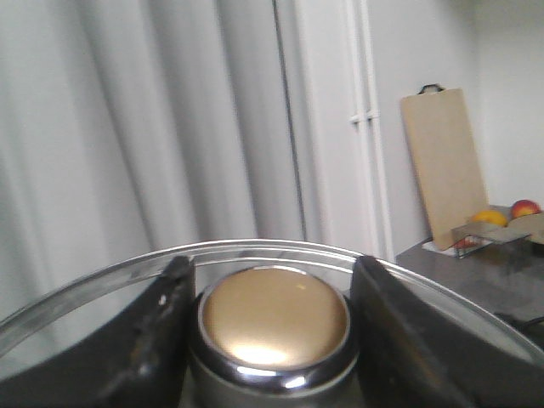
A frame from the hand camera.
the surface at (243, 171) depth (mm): 728
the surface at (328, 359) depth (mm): 64
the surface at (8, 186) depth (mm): 531
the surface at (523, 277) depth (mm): 849
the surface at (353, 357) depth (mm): 65
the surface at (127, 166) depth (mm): 614
